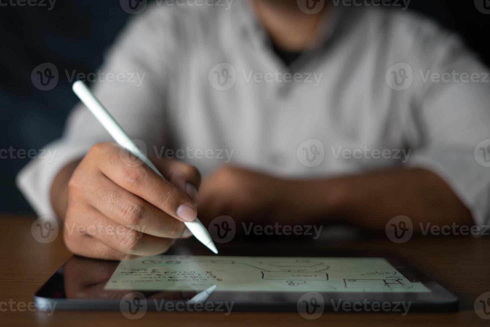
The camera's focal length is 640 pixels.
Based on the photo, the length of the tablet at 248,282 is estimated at 23.3 centimetres.
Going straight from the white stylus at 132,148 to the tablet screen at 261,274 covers 11.4 centimetres.
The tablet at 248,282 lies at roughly 36.6 centimetres from the camera.
